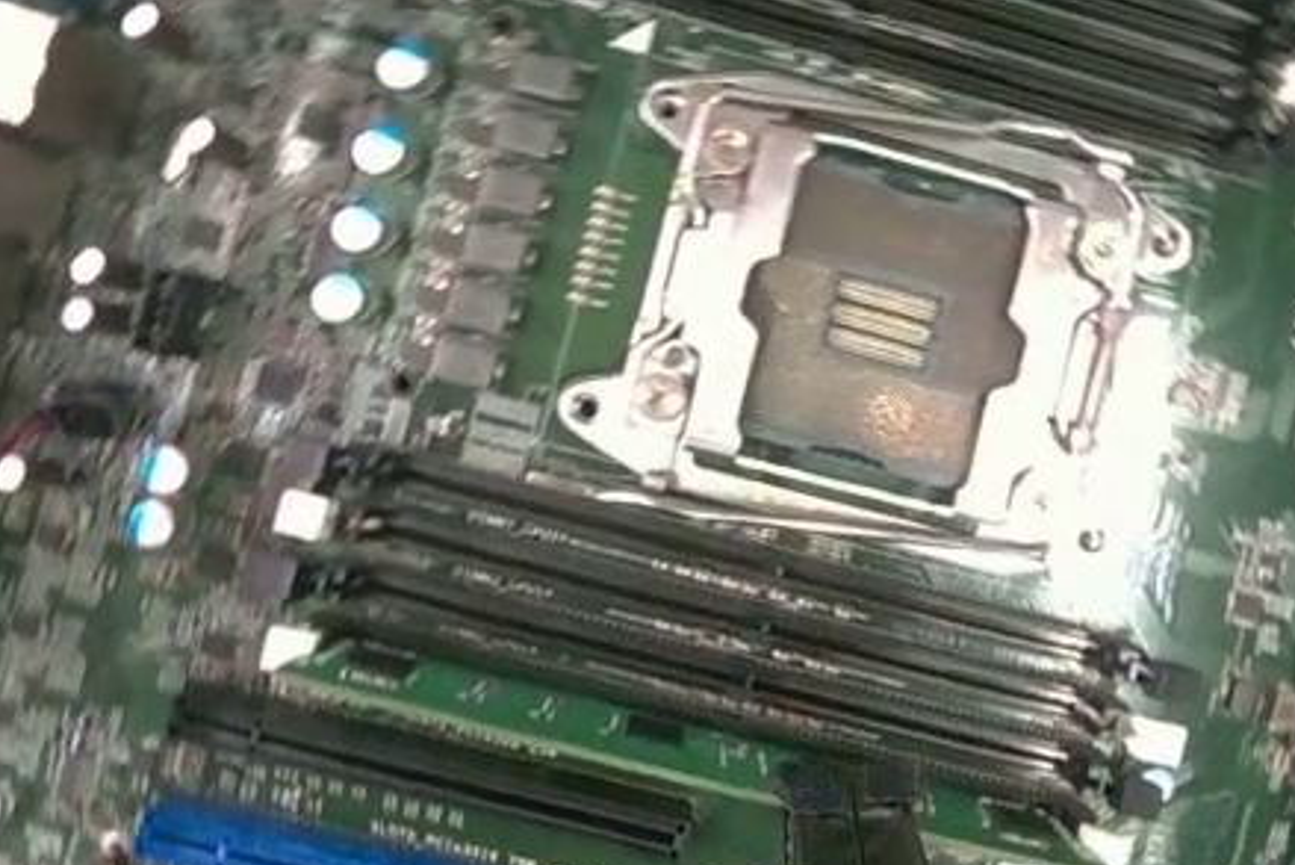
Q1. The empty processor socket width in cm? Just the number.
A1. 8.4

Q2. What depth would a depth sensor at the camera report for the empty processor socket in cm? Just the number.
A2. 20.7

